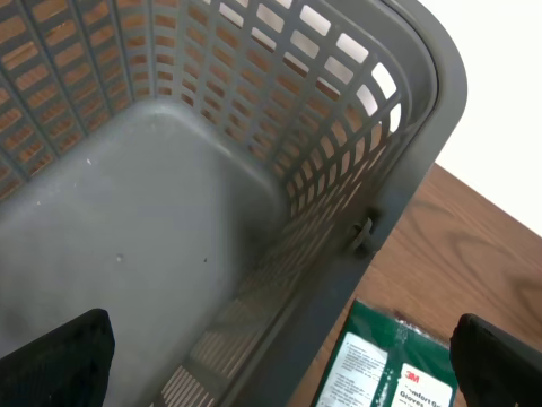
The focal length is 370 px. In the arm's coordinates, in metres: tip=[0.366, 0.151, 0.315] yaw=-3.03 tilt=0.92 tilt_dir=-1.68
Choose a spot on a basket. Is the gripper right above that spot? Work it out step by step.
Basket: at (417, 79)
Where the gripper would land: (195, 360)
Error right in the image: about 0.106 m
Error up in the image: about 0.166 m
Image right, in the arm's axes = (cos(yaw), sin(yaw)) = (cos(-3.03), sin(-3.03)) = (-0.994, -0.111)
Image up, in the arm's axes = (-sin(yaw), cos(yaw)) = (0.111, -0.994)
Move = error right * image right + error up * image up = 0.106 * (-0.994, -0.111) + 0.166 * (0.111, -0.994) = (-0.087, -0.177) m
Goal = tip + move = (0.366, 0.151) + (-0.087, -0.177) = (0.279, -0.026) m
Length of the move = sqrt((-0.087)^2 + (-0.177)^2) = 0.197 m
Lined up (within 0.02 m)? 0.197 >= 0.02, so no
